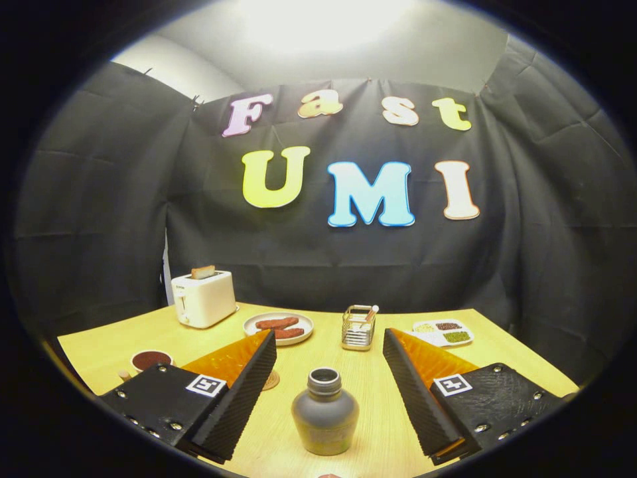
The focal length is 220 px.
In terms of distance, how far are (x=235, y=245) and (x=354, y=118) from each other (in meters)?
0.85

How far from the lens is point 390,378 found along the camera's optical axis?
0.30 metres

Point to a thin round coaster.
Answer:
(271, 380)

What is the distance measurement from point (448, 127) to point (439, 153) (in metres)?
0.19

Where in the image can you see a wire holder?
[358,326]

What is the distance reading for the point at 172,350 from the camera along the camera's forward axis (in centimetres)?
37.3

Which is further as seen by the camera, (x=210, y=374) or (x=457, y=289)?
(x=457, y=289)

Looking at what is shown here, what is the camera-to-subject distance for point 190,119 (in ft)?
3.68

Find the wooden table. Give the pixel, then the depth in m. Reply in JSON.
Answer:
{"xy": [359, 392], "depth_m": 0.266}

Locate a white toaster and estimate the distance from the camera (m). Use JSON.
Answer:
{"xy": [204, 298], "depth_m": 0.560}

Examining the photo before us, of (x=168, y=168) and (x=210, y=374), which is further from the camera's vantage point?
(x=168, y=168)

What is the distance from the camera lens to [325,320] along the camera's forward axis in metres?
0.62

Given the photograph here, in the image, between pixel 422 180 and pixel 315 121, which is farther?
pixel 315 121

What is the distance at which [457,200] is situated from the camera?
2.335ft

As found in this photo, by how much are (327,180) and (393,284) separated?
0.53 meters

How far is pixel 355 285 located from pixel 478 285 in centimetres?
50.3

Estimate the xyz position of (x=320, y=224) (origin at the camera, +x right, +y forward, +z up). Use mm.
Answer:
(9, 839, 64)

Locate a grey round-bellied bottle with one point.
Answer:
[325, 413]

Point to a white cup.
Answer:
(151, 360)

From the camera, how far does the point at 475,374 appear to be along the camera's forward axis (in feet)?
0.18

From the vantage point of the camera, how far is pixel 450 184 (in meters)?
0.72

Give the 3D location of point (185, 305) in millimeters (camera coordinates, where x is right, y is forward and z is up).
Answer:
(-397, 528, -217)

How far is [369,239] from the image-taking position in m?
0.79
